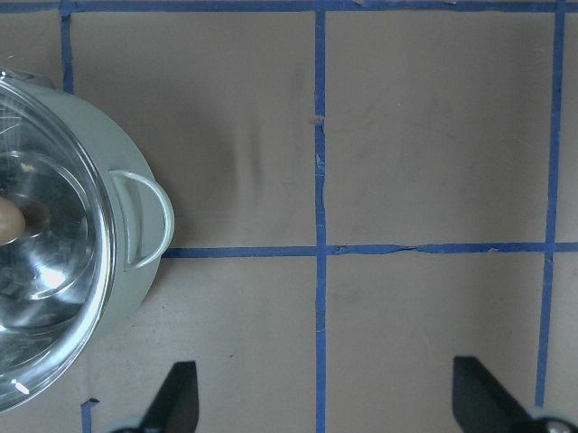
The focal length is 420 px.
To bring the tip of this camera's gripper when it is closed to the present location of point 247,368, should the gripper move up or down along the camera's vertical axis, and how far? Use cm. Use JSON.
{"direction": "down", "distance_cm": 10.0}

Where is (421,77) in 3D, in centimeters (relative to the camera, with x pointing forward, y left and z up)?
(40.4, -12.3, 13.3)

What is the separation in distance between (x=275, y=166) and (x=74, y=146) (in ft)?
0.605

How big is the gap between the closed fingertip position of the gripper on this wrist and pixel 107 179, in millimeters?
205

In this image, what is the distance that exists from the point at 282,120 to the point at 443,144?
161 mm

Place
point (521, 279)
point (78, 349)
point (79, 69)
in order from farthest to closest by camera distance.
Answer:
point (521, 279)
point (79, 69)
point (78, 349)

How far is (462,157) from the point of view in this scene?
41.3 cm

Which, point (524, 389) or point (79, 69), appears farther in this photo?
point (524, 389)

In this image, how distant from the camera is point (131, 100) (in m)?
0.400

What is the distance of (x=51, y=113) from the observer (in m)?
0.277

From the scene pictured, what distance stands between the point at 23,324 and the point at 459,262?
0.414 meters

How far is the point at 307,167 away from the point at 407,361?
0.227 metres

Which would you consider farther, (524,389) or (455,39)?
(524,389)

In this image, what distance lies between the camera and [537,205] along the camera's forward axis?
420 mm

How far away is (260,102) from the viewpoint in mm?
403

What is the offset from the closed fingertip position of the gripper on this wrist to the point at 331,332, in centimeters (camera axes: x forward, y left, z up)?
(26.9, -2.8, -6.2)

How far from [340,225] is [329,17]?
0.657ft

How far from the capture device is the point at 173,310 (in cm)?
42.2

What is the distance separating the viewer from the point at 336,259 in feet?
1.380

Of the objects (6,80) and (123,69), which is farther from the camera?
(123,69)

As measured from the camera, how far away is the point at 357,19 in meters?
0.397

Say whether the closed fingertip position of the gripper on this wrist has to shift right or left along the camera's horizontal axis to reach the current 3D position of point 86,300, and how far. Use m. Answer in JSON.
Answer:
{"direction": "left", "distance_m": 0.154}

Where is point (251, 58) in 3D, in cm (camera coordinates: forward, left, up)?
(39.8, 4.1, 14.9)

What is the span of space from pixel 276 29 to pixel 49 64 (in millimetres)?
219

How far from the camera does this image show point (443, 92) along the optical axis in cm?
40.6

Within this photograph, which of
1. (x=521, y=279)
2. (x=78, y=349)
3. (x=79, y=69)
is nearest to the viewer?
(x=78, y=349)

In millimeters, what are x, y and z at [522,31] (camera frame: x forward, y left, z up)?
(402, -221, 177)
